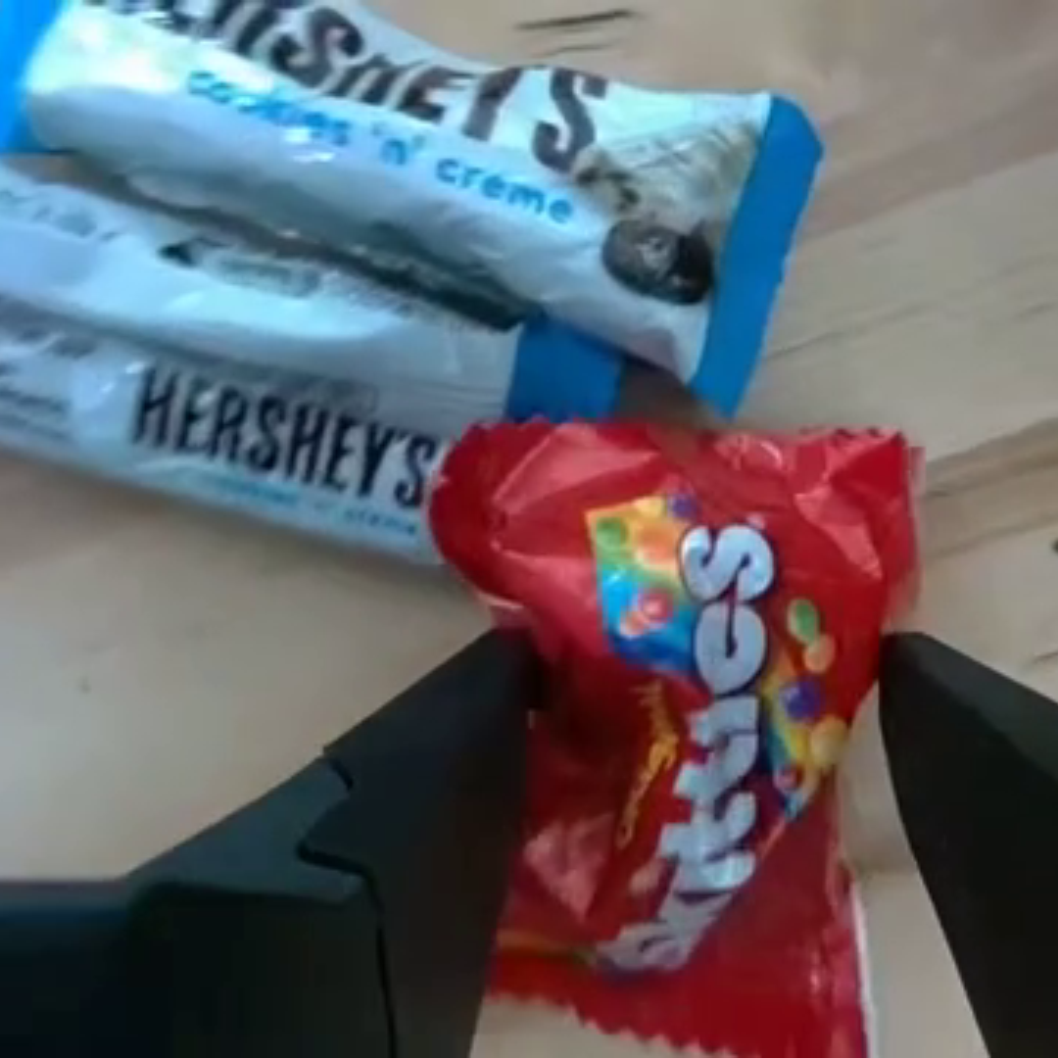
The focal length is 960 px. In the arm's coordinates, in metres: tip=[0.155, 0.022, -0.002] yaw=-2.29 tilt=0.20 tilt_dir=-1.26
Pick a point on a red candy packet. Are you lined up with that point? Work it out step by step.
Red candy packet: at (692, 556)
Going straight down, the gripper lands at: (732, 686)
Offset right in the image ≈ -0.006 m
Offset up in the image ≈ 0.017 m
Image right, in the arm's axes = (cos(yaw), sin(yaw)) = (cos(-2.29), sin(-2.29)) = (-0.659, -0.752)
Image up, in the arm's axes = (-sin(yaw), cos(yaw)) = (0.752, -0.659)
Move = offset right × image right + offset up × image up = -0.006 × (-0.659, -0.752) + 0.017 × (0.752, -0.659) = (0.017, -0.007) m
New position = tip + move = (0.155, 0.022) + (0.017, -0.007) = (0.172, 0.015) m
Distance to move = √(0.017² + (-0.007)²) = 0.018 m
Lined up (within 0.02 m)? 0.018 < 0.02, so yes
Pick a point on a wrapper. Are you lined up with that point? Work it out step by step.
Wrapper: at (606, 192)
Going straight down, the gripper lands at: (732, 686)
Offset right in the image ≈ -0.015 m
Offset up in the image ≈ 0.053 m
Image right, in the arm's axes = (cos(yaw), sin(yaw)) = (cos(-2.29), sin(-2.29)) = (-0.659, -0.752)
Image up, in the arm's axes = (-sin(yaw), cos(yaw)) = (0.752, -0.659)
Move = offset right × image right + offset up × image up = -0.015 × (-0.659, -0.752) + 0.053 × (0.752, -0.659) = (0.050, -0.024) m
New position = tip + move = (0.155, 0.022) + (0.050, -0.024) = (0.205, -0.002) m
Distance to move = √(0.050² + (-0.024)²) = 0.055 m
Lined up (within 0.02 m)? 0.055 ≥ 0.02, so no
